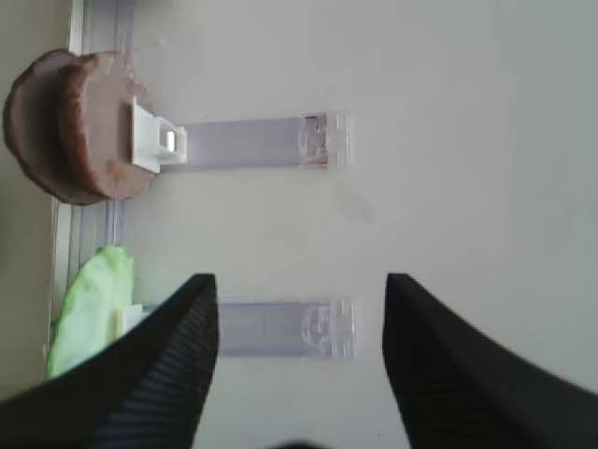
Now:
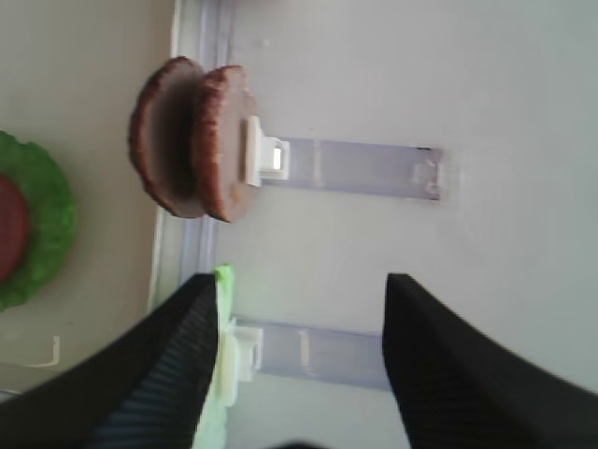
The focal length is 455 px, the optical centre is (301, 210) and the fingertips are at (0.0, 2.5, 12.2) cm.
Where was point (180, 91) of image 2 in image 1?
[55, 76]
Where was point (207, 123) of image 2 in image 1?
[71, 96]
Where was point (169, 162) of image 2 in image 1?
[48, 145]
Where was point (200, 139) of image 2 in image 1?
[65, 113]
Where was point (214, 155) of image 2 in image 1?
[79, 127]
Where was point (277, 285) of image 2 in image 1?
[181, 267]
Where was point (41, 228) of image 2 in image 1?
out of view
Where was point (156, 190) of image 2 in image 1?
[33, 172]
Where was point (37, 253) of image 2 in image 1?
out of view
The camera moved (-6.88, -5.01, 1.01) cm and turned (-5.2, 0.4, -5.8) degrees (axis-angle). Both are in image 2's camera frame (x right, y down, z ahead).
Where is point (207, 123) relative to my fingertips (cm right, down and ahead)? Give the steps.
Same point in image 1: (71, 96)
Lens distortion: small
Corrected for the turn = (71, 96) rotated by (5.2, -0.4, 5.8) degrees = (75, 27)
Parallax in x = 75 - 207 = -132 px
Pixels from centre = 75 - 301 = -226 px
Depth = (focal length * move right - pixels from centre * move ahead) / parallax = (455 * (-6.88) - (-226) * 1.01) / (-132) = (-3130.4 - (-228.26)) / (-132) = -2902.14 / (-132) = 22.0 cm
Right of the camera = (x - centre x) * depth / focal length = (207 - 301) * 22.0 / 455 = -4.5 cm
Down from the camera = (y - centre y) * depth / focal length = (123 - 210) * 22.0 / 455 = -4.2 cm
Offset = (right, down, depth) - fingertips = (-4.5, -4.2, 22.0) - (0.0, 2.5, 12.2) = (-4.5, -6.7, 9.8) cm
Is that point where the fingertips would close? no
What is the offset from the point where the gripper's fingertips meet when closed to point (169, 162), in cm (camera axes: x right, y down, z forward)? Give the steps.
Same point in image 1: (48, 145)
Lens distortion: small
Corrected for the turn = (48, 145) rotated by (5.2, -0.4, 5.8) degrees = (49, 76)
Parallax in x = 49 - 169 = -120 px
Pixels from centre = 49 - 301 = -252 px
Depth = (focal length * move right - pixels from centre * move ahead) / parallax = (455 * (-6.88) - (-252) * 1.01) / (-120) = (-3130.4 - (-254.52)) / (-120) = -2875.88 / (-120) = 24.0 cm
Right of the camera = (x - centre x) * depth / focal length = (169 - 301) * 24.0 / 455 = -7.0 cm
Down from the camera = (y - centre y) * depth / focal length = (162 - 210) * 24.0 / 455 = -2.5 cm
Offset = (right, down, depth) - fingertips = (-7.0, -2.5, 24.0) - (0.0, 2.5, 12.2) = (-7.0, -5.0, 11.8) cm
Is that point where the fingertips would close? no
